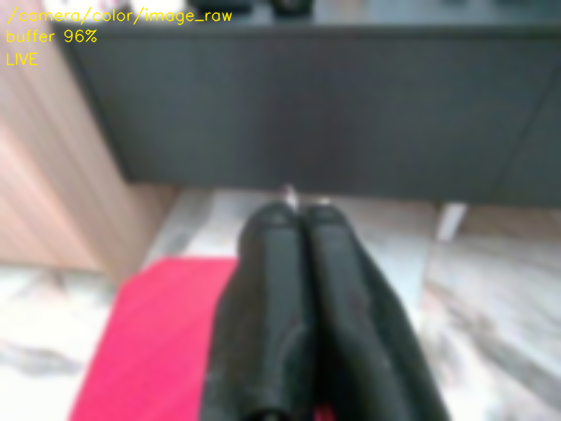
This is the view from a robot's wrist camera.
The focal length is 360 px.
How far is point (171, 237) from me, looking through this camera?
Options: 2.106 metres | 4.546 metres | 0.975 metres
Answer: 0.975 metres
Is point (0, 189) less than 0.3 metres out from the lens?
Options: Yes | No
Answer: No
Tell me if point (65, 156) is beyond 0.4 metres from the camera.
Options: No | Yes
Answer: Yes
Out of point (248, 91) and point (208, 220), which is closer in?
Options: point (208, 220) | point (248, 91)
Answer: point (248, 91)
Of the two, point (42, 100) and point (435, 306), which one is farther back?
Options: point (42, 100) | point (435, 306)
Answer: point (435, 306)
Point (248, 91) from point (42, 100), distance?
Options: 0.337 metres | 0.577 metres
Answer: 0.337 metres
